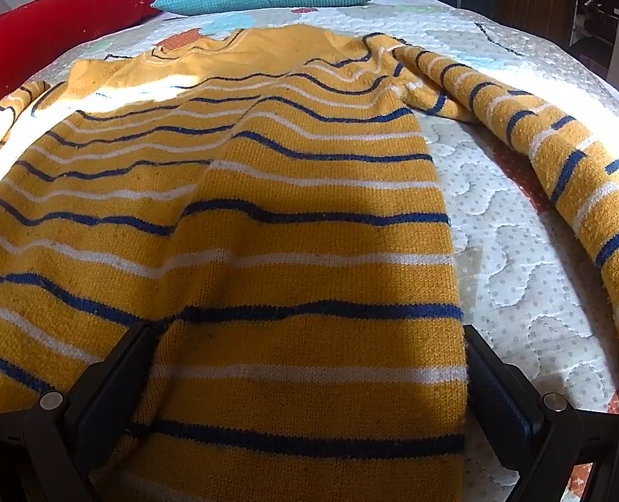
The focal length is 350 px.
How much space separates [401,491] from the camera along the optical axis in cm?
7.1

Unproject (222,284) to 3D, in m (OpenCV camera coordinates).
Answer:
(-0.028, 0.011, 0.110)

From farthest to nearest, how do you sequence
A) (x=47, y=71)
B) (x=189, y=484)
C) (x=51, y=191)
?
1. (x=47, y=71)
2. (x=51, y=191)
3. (x=189, y=484)

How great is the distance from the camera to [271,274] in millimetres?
113

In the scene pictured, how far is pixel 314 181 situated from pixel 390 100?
8.3 cm

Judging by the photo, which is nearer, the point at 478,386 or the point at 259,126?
the point at 478,386

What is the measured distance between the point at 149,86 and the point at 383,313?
0.28 meters

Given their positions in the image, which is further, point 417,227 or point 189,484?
point 417,227

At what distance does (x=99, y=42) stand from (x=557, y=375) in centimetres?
75.9

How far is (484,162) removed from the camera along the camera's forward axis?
16.5 cm

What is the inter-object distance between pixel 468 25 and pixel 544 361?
0.48 meters

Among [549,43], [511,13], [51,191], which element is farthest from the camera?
[511,13]

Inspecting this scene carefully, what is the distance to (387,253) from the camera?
0.387 feet

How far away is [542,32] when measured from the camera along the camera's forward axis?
173.3 centimetres

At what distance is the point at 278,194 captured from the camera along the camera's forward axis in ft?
0.44

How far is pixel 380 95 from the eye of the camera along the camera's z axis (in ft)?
0.61

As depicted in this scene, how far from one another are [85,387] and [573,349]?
0.504ft

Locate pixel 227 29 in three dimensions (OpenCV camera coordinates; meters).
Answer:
(-0.125, -0.335, 0.433)

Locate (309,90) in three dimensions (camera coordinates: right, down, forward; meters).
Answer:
(0.000, -0.100, 0.198)

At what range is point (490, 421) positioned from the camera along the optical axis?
0.247 ft

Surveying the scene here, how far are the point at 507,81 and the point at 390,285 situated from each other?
0.27 meters

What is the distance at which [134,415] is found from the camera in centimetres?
8.2

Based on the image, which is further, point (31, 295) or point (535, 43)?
point (535, 43)
